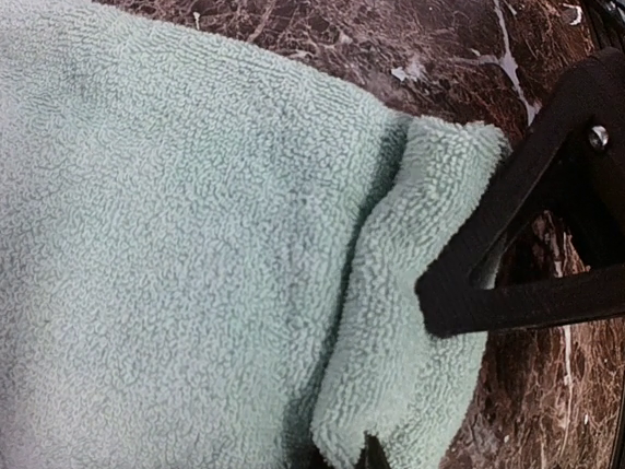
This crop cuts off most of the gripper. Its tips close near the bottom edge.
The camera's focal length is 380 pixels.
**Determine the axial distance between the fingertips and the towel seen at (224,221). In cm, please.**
1.9 cm.

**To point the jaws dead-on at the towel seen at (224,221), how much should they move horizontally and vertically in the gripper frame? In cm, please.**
3.0 cm to the left, then 5.9 cm up.

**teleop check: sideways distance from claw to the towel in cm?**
3.0 cm to the left.

